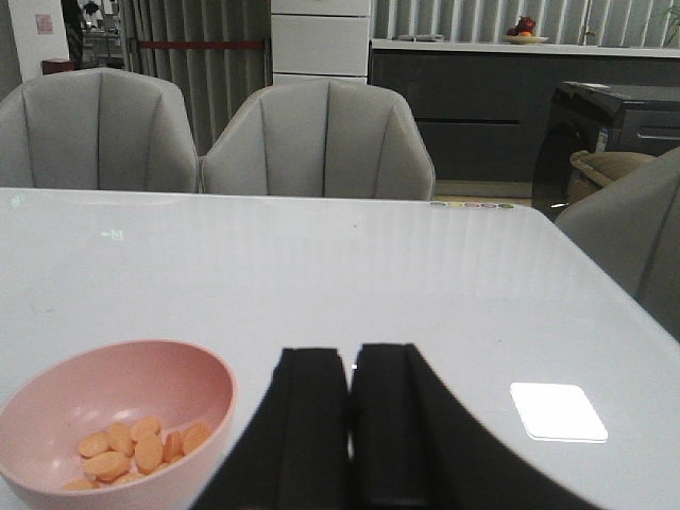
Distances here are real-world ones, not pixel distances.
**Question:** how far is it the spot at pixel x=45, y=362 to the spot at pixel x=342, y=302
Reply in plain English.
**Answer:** Straight-line distance, the spot at pixel x=45, y=362 to the spot at pixel x=342, y=302: 276 mm.

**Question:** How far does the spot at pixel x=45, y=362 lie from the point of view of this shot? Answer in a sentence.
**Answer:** From where the picture was taken, the spot at pixel x=45, y=362 is about 444 mm away.

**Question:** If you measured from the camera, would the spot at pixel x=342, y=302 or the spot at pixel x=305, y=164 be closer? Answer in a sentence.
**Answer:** Of the spot at pixel x=305, y=164 and the spot at pixel x=342, y=302, the one nearer the lens is the spot at pixel x=342, y=302.

